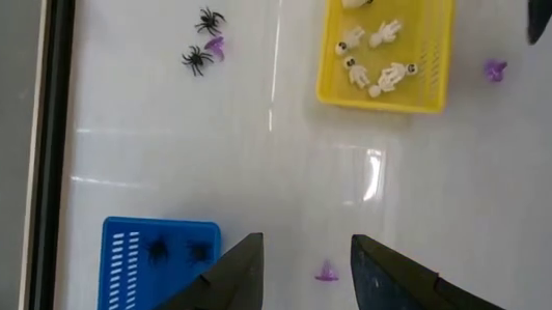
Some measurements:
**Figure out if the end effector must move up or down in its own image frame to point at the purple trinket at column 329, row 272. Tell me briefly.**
Looks like down.

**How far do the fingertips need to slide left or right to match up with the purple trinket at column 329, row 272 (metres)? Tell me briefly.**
0.043 meters right or so.

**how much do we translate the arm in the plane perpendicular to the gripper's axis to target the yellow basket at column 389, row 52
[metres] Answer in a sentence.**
The move is 0.105 meters right and 0.071 meters up.

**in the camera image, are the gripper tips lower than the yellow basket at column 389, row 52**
Yes.

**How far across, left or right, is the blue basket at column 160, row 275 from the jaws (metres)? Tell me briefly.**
0.138 meters left.

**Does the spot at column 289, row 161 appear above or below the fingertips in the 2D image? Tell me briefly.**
The spot at column 289, row 161 appears above the fingertips in the 2D image.

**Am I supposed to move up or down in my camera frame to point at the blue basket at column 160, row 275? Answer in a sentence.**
Head down to aim at the blue basket at column 160, row 275.

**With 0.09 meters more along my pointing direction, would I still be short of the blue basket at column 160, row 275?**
yes

